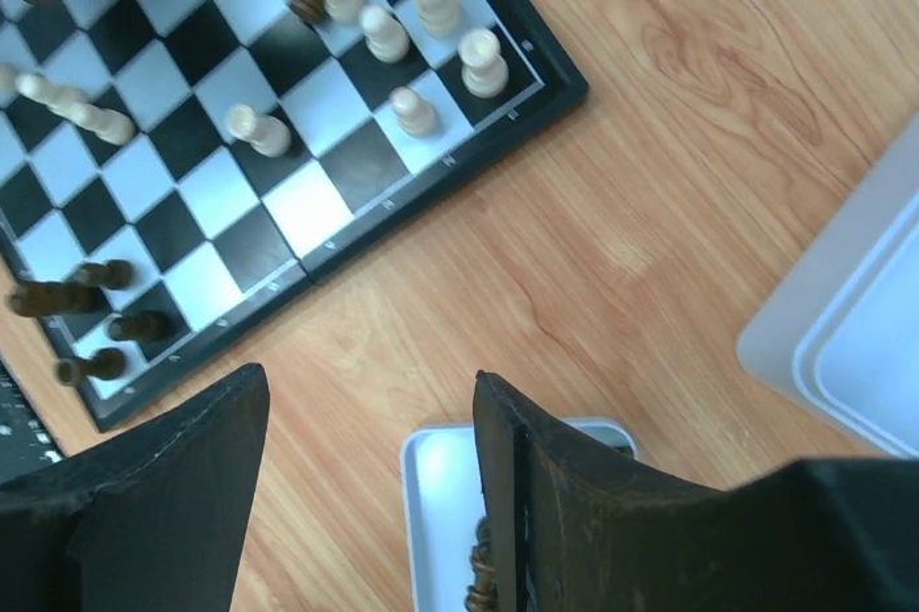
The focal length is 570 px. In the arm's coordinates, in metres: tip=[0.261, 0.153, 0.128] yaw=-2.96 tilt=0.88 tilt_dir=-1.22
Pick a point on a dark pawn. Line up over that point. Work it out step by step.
Dark pawn: pixel (103, 367)
Spot straight below the gripper: (431, 346)
Error right in the image ≈ -0.156 m
Error up in the image ≈ -0.010 m
Image right, in the arm's axes = (cos(yaw), sin(yaw)) = (cos(-2.96), sin(-2.96)) = (-0.984, -0.181)
Image up, in the arm's axes = (-sin(yaw), cos(yaw)) = (0.181, -0.984)
Move = error right × image right + error up × image up = -0.156 × (-0.984, -0.181) + (-0.010) × (0.181, -0.984) = (0.152, 0.038) m
Goal = tip + move = (0.261, 0.153) + (0.152, 0.038) = (0.413, 0.191) m
Length of the move = √(0.152² + 0.038²) = 0.157 m
Already lined up (within 0.02 m)? 0.157 ≥ 0.02, so no
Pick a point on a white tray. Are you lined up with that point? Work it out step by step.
White tray: pixel (444, 507)
Spot straight below the gripper: (431, 346)
Error right in the image ≈ 0.006 m
Error up in the image ≈ -0.075 m
Image right, in the arm's axes = (cos(yaw), sin(yaw)) = (cos(-2.96), sin(-2.96)) = (-0.984, -0.181)
Image up, in the arm's axes = (-sin(yaw), cos(yaw)) = (0.181, -0.984)
Move = error right × image right + error up × image up = 0.006 × (-0.984, -0.181) + (-0.075) × (0.181, -0.984) = (-0.019, 0.073) m
Goal = tip + move = (0.261, 0.153) + (-0.019, 0.073) = (0.242, 0.226) m
Length of the move = √((-0.019)² + 0.073²) = 0.075 m
Lined up (within 0.02 m)? 0.075 ≥ 0.02, so no
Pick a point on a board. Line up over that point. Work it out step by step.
Board: pixel (235, 224)
Spot straight below the gripper: (431, 346)
Error right in the image ≈ -0.089 m
Error up in the image ≈ 0.057 m
Image right, in the arm's axes = (cos(yaw), sin(yaw)) = (cos(-2.96), sin(-2.96)) = (-0.984, -0.181)
Image up, in the arm's axes = (-sin(yaw), cos(yaw)) = (0.181, -0.984)
Move = error right × image right + error up × image up = -0.089 × (-0.984, -0.181) + 0.057 × (0.181, -0.984) = (0.098, -0.040) m
Goal = tip + move = (0.261, 0.153) + (0.098, -0.040) = (0.359, 0.113) m
Length of the move = √(0.098² + (-0.040)²) = 0.106 m
Already lined up (within 0.02 m)? 0.106 ≥ 0.02, so no
